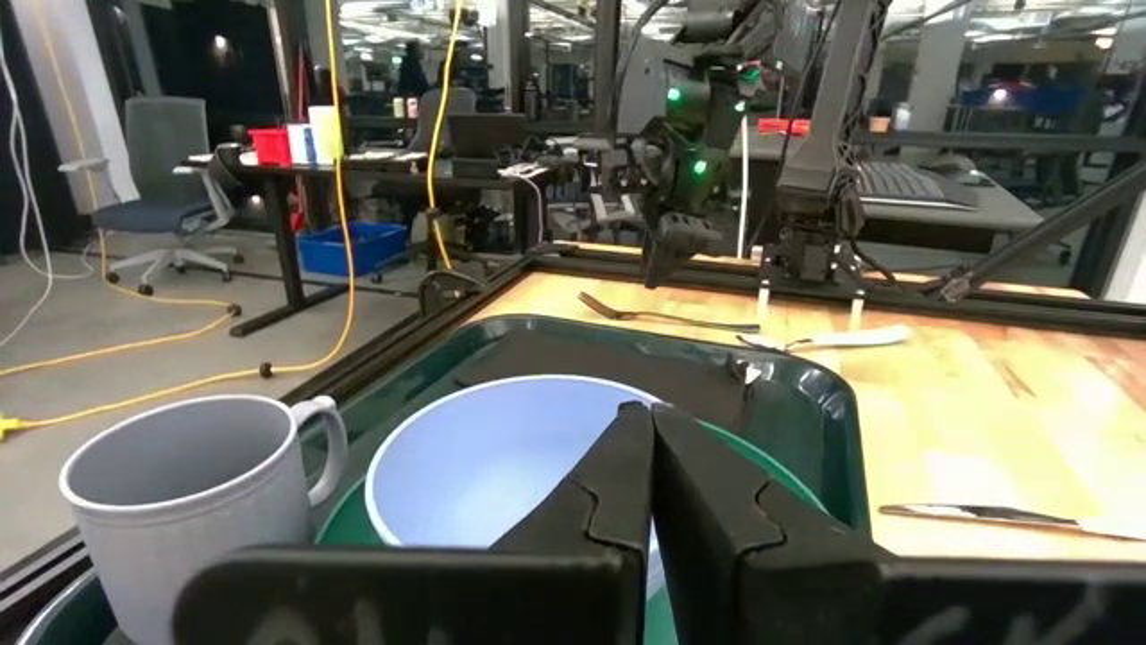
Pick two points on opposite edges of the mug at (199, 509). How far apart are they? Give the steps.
Physical span ≈ 12.3 cm
Endpoints: (91, 556), (346, 447)
Span in the image = √((346 − 91)² + (556 − 447)²) = 277 px
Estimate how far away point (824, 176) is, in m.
0.655
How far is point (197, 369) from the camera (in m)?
2.096
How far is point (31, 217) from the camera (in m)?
3.180
